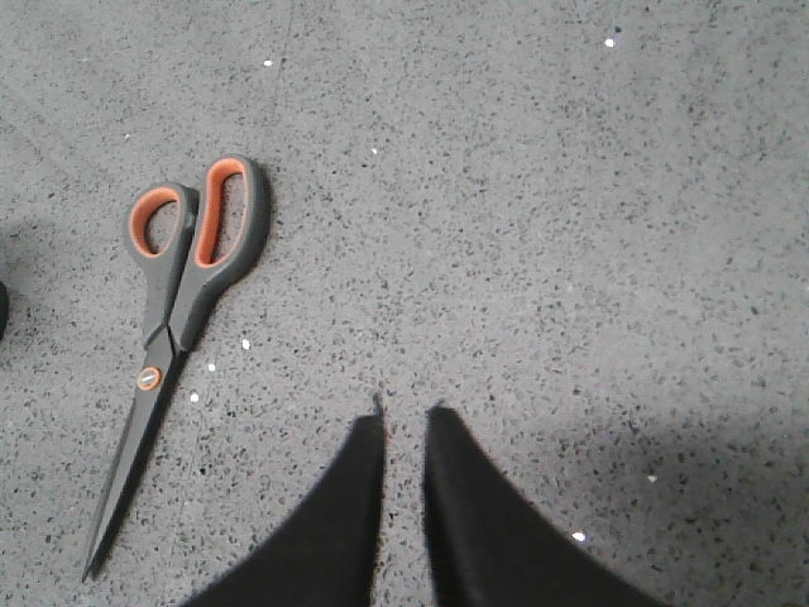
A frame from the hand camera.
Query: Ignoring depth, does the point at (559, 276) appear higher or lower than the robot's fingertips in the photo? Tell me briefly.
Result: The point at (559, 276) is higher in the photo.
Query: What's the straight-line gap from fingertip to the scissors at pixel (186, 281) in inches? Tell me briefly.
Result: 8.0 inches from the fingertips.
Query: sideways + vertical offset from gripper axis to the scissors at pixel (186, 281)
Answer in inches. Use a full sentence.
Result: It's 4.0 inches left and 1.0 inches down in the gripper's frame.
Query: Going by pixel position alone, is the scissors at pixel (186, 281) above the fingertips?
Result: Yes.
